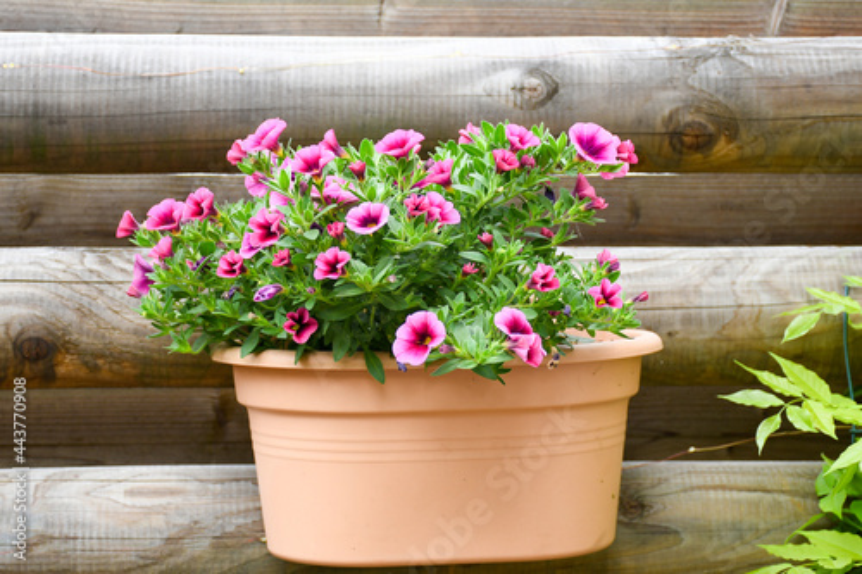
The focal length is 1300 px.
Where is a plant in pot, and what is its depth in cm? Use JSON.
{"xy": [418, 331], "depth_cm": 77.7}
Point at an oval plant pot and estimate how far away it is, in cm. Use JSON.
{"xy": [438, 455], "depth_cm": 84.7}
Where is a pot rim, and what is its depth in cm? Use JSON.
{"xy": [388, 364], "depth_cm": 82.5}
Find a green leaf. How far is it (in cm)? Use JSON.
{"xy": [754, 399], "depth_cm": 94.6}
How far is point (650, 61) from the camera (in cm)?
107.6
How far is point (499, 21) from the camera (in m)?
1.22
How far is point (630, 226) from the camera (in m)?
1.23
